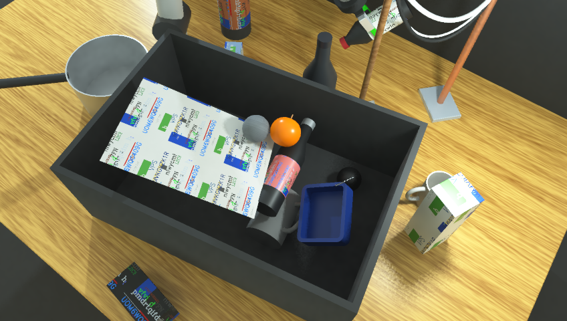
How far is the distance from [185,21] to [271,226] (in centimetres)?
56.8

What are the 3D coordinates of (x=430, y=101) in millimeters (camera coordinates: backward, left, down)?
(-1166, -386, -155)

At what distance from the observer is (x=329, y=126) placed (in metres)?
1.008

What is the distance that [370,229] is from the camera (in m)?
0.995

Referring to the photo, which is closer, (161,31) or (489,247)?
(489,247)

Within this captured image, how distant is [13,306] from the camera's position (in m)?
1.529

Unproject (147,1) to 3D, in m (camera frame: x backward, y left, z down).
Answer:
(-1.364, 0.416, -0.486)

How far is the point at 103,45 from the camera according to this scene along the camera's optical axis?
1.147 meters

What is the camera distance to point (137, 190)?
103.4 cm

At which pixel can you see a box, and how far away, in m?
(442, 212), 0.822 m

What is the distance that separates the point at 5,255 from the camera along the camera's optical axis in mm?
1618

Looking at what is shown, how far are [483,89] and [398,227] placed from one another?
1.612 feet

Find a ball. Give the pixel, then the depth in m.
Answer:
[255, 128], 0.888 m

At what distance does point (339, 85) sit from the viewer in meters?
1.207

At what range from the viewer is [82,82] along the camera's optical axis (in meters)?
1.156

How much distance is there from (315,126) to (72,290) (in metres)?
1.105

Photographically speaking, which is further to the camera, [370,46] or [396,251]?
[370,46]

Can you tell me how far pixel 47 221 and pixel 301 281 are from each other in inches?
24.77

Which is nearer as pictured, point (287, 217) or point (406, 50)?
point (287, 217)

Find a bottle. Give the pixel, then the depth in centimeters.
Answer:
[365,37], 106.6 centimeters
